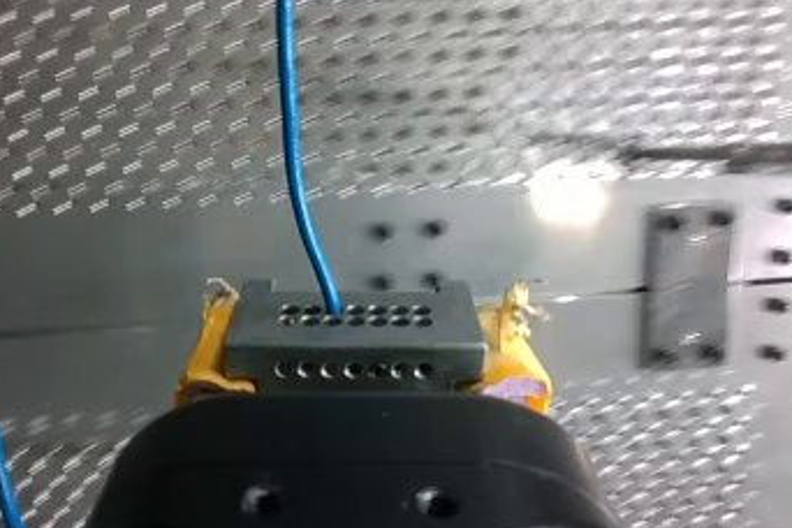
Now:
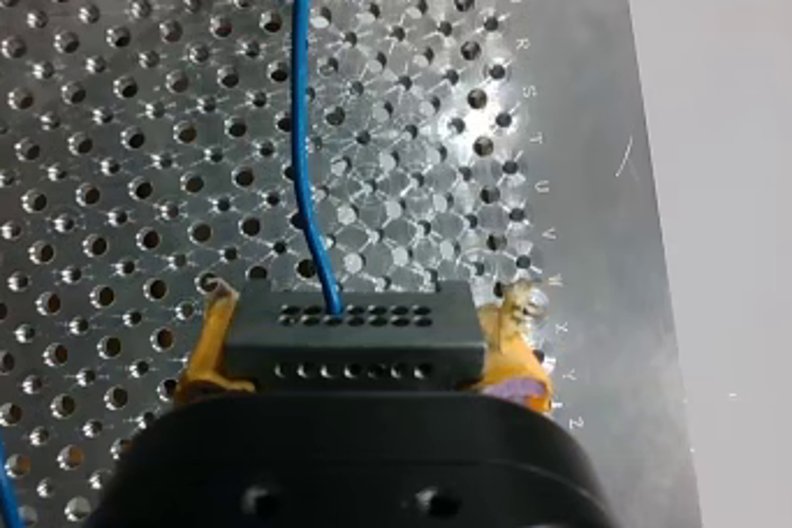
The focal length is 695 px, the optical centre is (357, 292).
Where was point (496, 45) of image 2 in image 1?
out of view
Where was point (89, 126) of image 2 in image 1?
out of view
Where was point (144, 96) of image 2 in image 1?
out of view
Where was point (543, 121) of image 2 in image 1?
out of view
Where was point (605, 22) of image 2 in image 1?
out of view
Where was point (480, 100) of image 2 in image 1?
out of view
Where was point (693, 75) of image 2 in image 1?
out of view
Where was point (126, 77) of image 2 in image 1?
out of view
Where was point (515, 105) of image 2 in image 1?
out of view
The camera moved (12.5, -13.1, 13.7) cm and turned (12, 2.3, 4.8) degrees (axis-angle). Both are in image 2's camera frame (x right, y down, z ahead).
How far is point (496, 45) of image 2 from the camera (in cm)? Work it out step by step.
Match in image 1: out of view, so can't triangulate
Estimated depth ≈ 30.5 cm
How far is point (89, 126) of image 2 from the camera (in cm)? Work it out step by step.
Match in image 1: out of view, so can't triangulate
Estimated depth ≈ 28.3 cm
